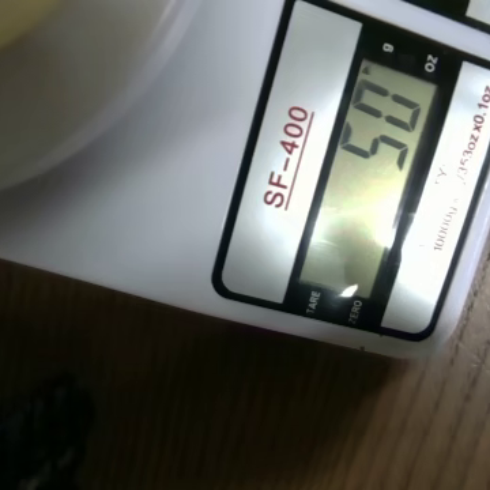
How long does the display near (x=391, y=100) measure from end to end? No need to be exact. Maybe 0.05 metres.
